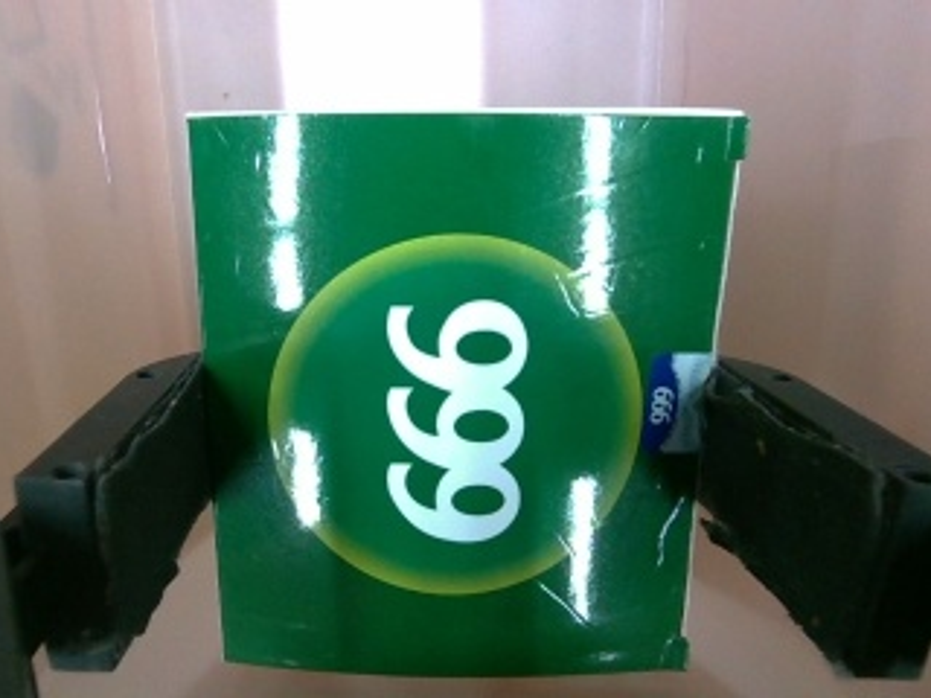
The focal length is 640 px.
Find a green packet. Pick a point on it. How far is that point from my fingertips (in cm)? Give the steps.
Where the fingertips would meet: pixel (445, 385), depth ≈ 11.2 cm
Green packet: pixel (461, 263), depth ≈ 8.5 cm
Ahead = object depth - fingertip depth = 8.5 - 11.2 = -2.7 cm
Right of the fingertips ≈ 0.0 cm
Down from the fingertips ≈ -1.8 cm
Total distance = √(ahead² + right² + down²) = √((-2.7)² + 0.0² + (-1.8)²) = 3.2 cm
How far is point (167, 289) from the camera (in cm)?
19.9
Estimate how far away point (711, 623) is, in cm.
21.9
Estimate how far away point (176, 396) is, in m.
0.08
